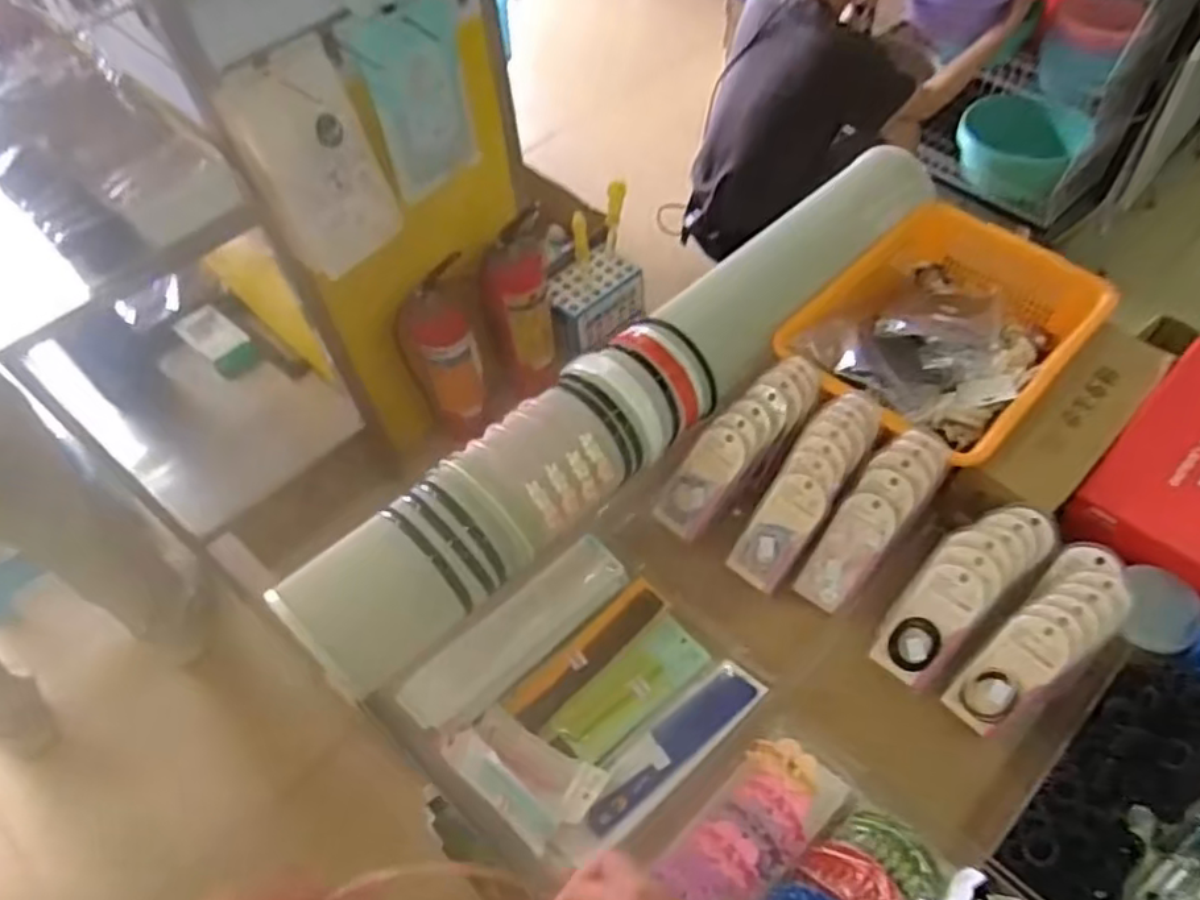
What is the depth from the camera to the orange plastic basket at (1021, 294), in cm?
97.3
